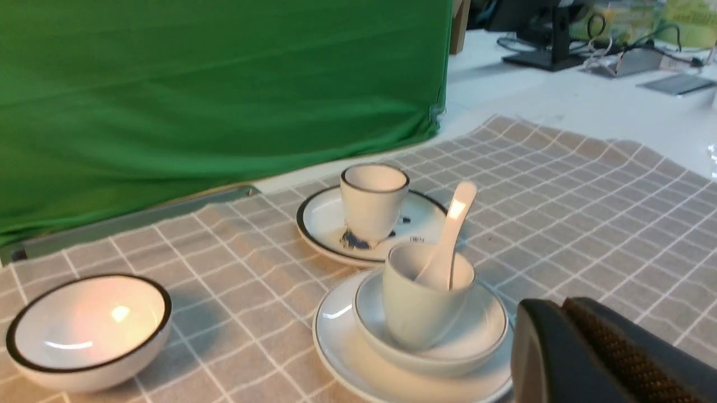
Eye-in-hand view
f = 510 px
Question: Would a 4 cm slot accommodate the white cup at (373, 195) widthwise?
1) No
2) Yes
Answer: 1

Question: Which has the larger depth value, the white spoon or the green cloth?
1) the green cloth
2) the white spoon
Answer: 1

